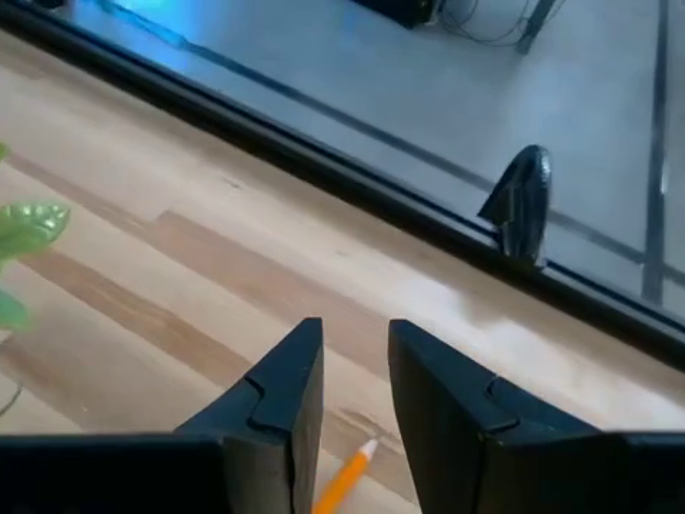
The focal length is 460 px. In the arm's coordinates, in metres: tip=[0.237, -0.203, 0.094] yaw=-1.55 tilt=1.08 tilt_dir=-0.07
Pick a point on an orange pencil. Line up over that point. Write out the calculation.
Orange pencil: at (343, 483)
Going straight down, the gripper lands at: (300, 477)
Error right in the picture ≈ 0.019 m
Error up in the picture ≈ -0.002 m
Picture right, in the arm's axes = (cos(yaw), sin(yaw)) = (cos(-1.55), sin(-1.55)) = (0.021, -1.000)
Picture up, in the arm's axes = (-sin(yaw), cos(yaw)) = (1.000, 0.021)
Move = error right × picture right + error up × picture up = 0.019 × (0.021, -1.000) + (-0.002) × (1.000, 0.021) = (-0.002, -0.019) m
Target = tip + move = (0.237, -0.203) + (-0.002, -0.019) = (0.235, -0.222) m
Distance to move = √((-0.002)² + (-0.019)²) = 0.019 m
Lined up before the move (within 0.02 m)? 0.019 < 0.02, so yes
